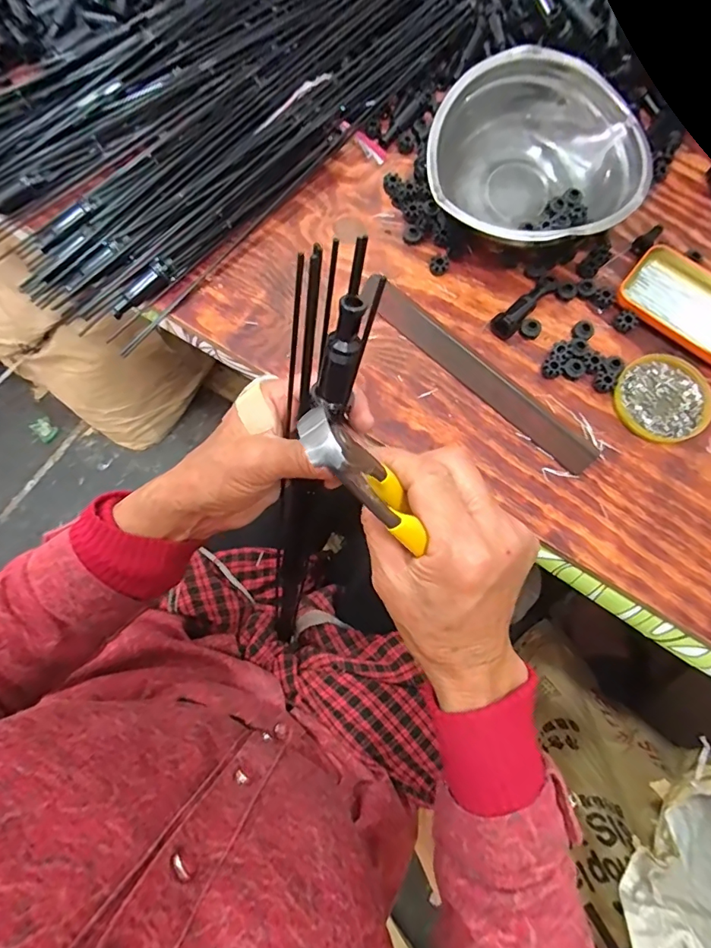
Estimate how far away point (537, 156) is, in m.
0.421
